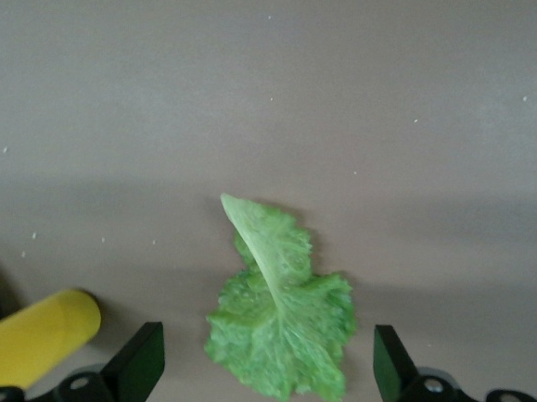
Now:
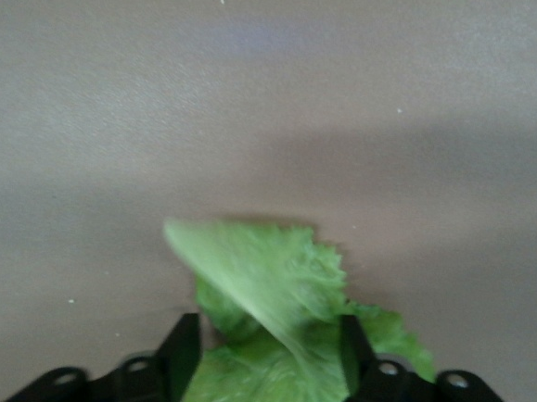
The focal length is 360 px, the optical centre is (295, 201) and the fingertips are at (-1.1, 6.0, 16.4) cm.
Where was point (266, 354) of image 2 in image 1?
[261, 285]
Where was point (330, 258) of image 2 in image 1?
[304, 236]
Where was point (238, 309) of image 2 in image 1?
[251, 255]
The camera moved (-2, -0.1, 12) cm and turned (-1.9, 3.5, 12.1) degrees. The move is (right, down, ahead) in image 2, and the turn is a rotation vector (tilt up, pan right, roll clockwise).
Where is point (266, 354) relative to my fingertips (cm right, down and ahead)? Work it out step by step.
In image 1: (261, 285)
Lens distortion: small
Corrected for the turn = (261, 285) rotated by (1.9, -3.5, -12.1) degrees = (256, 281)
Disparity in y = 281 − 354 = -73 px
Pixels from centre = 281 − 201 = 80 px
Depth = (focal length × move down − pixels from centre × move ahead) ÷ disparity = (360 × (-0.1) − 80 × 12) ÷ (-73) = (-36 − 960) ÷ (-73) = -996 ÷ (-73) = 13.6 cm
Right of the camera = (x − centre x) × depth ÷ focal length = (266 − 295) × 13.6 ÷ 360 = -1.1 cm
Down from the camera = (y − centre y) × depth ÷ focal length = (354 − 201) × 13.6 ÷ 360 = 5.8 cm
From the fingertips = (right, down, depth) − fingertips = (-1.1, 5.8, 13.6) − (-1.1, 6.0, 16.4) = (0.0, -0.2, -2.8) cm
Between the fingers? maybe
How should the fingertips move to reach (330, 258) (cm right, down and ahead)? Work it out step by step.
In image 1: (304, 236)
Lens distortion: small
Corrected for the turn = (304, 236) rotated by (1.9, -3.5, -12.1) degrees = (288, 224)
Disparity in x = 288 − 330 = -42 px
Pixels from centre = 288 − 295 = -7 px
Depth = (focal length × move right − pixels from centre × move ahead) ÷ disparity = (360 × (-2) − (-7) × 12) ÷ (-42) = (-720 − (-84)) ÷ (-42) = -636 ÷ (-42) = 15.1 cm
Right of the camera = (x − centre x) × depth ÷ focal length = (330 − 295) × 15.1 ÷ 360 = 1.5 cm
Down from the camera = (y − centre y) × depth ÷ focal length = (258 − 201) × 15.1 ÷ 360 = 2.4 cm
From the fingertips = (right, down, depth) − fingertips = (1.5, 2.4, 15.1) − (-1.1, 6.0, 16.4) = (2.6, -3.6, -1.3) cm
Between the fingers? no
